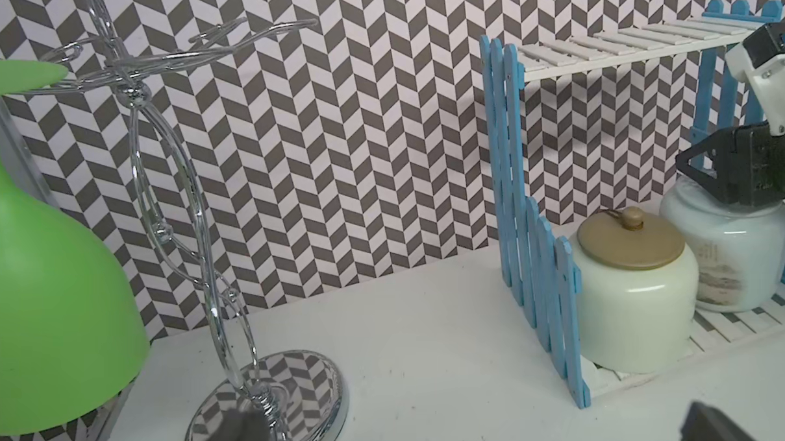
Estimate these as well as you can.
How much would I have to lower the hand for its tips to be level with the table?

Around 27.9 cm.

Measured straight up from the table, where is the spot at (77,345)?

Around 20.7 cm.

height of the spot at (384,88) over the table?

Around 23.2 cm.

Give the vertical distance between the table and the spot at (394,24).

Around 30.2 cm.

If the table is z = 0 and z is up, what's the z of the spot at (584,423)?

Around 0.0 cm.

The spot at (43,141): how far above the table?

Around 24.2 cm.

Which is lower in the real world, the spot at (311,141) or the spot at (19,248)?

The spot at (311,141).

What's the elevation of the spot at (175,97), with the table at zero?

Around 26.2 cm.

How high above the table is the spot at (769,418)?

Around 0.0 cm.

